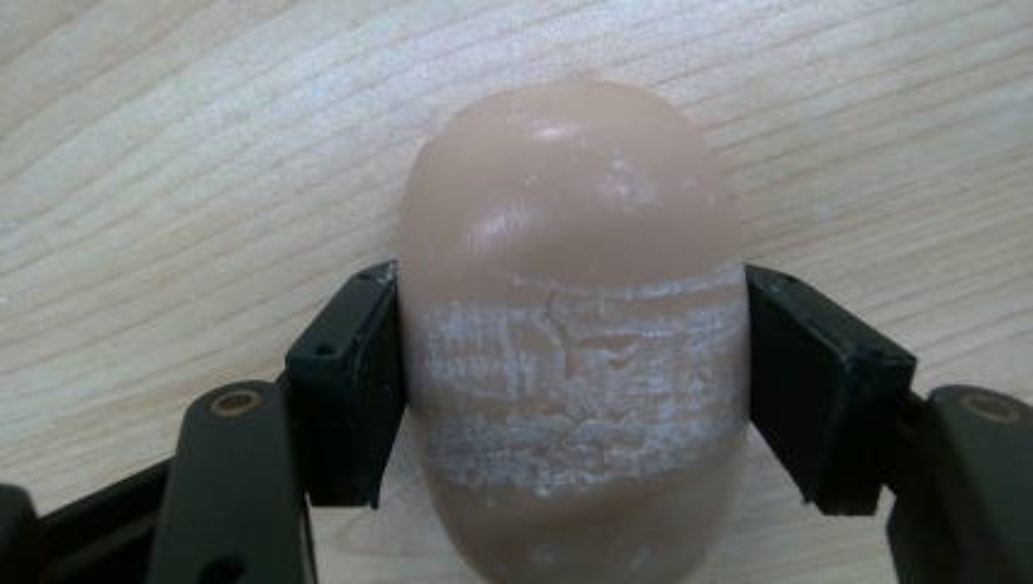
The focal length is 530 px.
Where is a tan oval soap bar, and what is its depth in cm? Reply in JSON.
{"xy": [571, 285], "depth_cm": 6.9}
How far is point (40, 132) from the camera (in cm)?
10.0
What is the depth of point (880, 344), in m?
0.065
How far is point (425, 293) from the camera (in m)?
0.075
